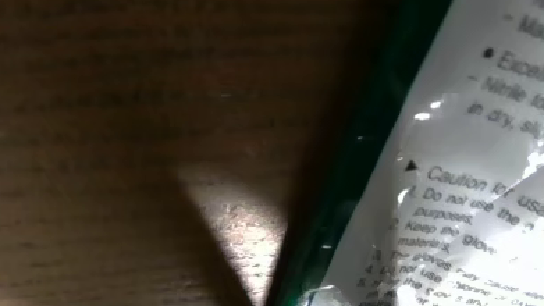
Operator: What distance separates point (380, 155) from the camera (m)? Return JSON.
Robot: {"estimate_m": 0.070}
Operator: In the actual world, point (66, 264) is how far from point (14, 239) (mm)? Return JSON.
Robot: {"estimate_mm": 8}
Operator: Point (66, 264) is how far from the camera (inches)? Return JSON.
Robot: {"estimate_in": 3.0}
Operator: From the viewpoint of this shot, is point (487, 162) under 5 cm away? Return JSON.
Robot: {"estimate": false}
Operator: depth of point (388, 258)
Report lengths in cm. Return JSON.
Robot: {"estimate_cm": 7.9}
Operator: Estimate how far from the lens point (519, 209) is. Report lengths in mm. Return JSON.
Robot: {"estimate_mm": 74}
